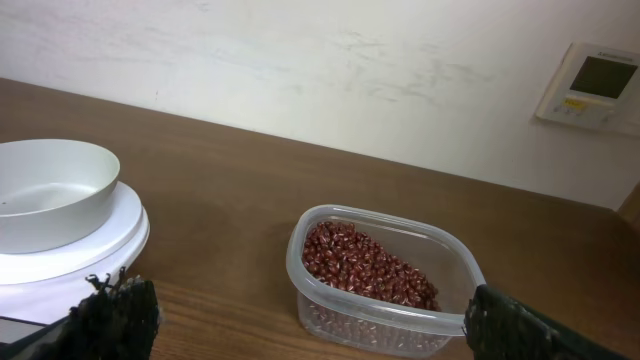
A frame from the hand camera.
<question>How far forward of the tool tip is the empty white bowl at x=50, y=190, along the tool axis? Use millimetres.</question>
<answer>201</answer>
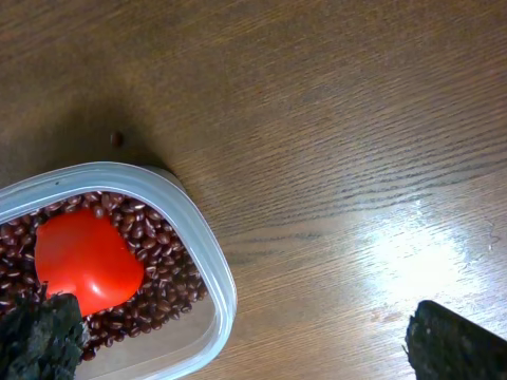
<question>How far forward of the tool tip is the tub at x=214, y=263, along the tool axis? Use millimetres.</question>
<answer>56</answer>
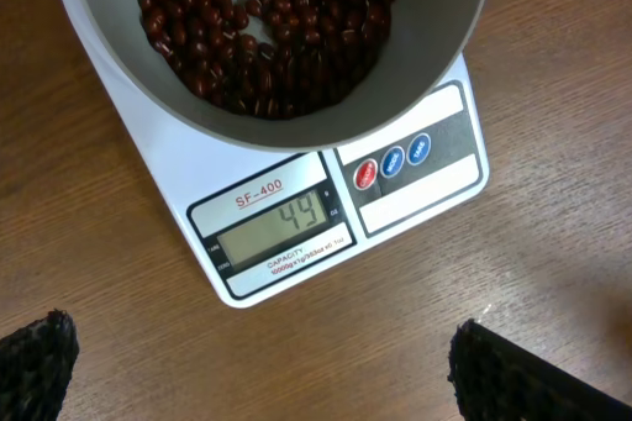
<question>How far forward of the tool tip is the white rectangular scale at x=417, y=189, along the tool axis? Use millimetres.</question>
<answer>112</answer>
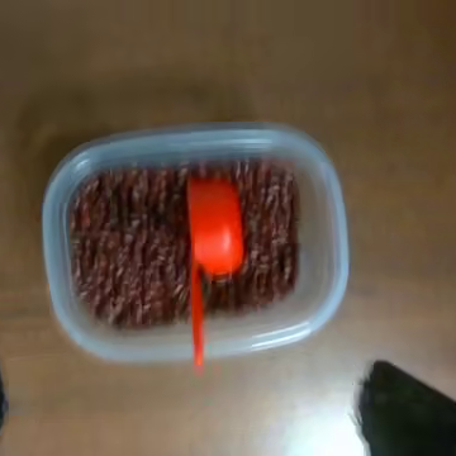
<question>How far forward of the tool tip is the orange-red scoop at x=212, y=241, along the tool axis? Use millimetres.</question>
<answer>131</answer>
